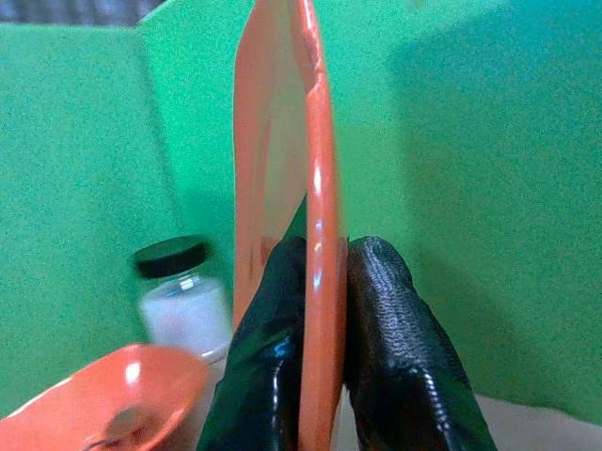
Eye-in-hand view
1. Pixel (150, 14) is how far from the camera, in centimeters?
53.7 cm.
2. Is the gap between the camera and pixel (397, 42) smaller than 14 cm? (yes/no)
No
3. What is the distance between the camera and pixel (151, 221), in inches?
22.8 in, roughly.
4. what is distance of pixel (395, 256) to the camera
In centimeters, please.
Estimated at 7.8 cm.
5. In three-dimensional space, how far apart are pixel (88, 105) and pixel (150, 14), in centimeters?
roughly 15.6 cm
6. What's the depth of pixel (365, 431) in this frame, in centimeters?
The camera is 6.1 cm from pixel (365, 431).
